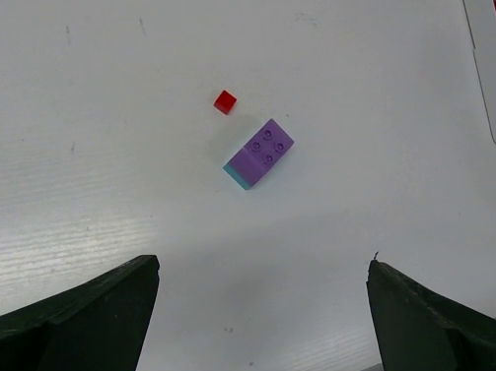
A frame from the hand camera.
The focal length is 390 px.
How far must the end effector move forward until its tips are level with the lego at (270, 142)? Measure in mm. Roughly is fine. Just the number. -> 200
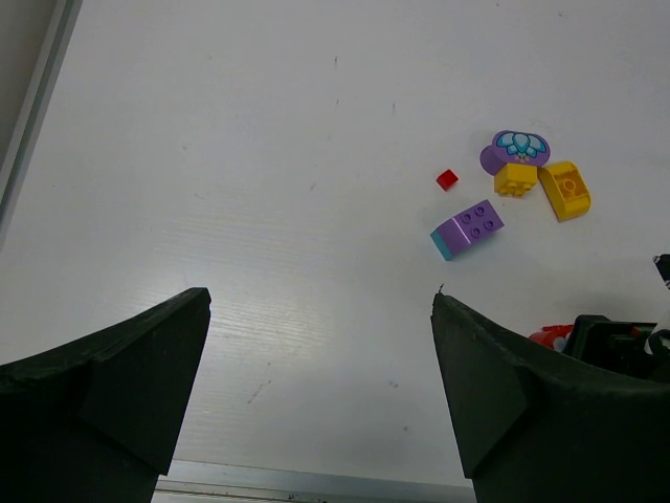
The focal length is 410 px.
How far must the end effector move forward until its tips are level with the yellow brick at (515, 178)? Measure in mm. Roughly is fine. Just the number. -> 243
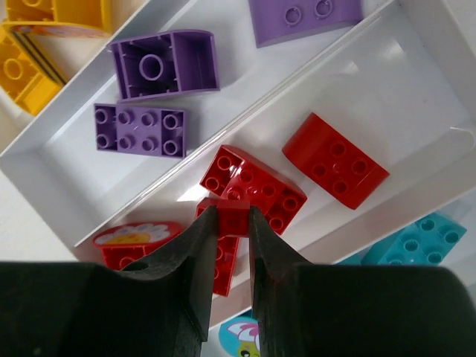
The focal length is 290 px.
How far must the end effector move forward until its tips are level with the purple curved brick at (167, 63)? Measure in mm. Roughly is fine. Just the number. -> 68
